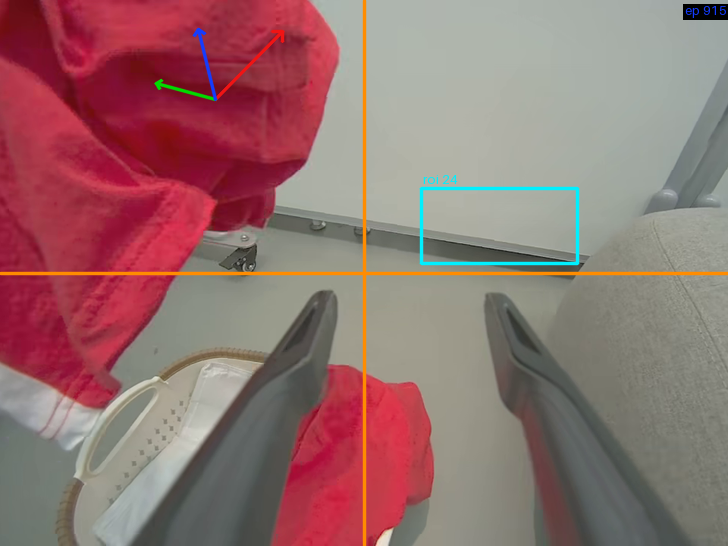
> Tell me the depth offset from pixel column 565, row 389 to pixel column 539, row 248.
63.2 cm
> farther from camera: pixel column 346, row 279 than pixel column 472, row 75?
yep
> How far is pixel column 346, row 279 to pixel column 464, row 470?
41.4 cm
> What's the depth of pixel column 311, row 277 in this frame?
77.6 cm
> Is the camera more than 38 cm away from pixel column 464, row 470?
yep
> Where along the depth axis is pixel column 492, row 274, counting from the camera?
76.3 cm
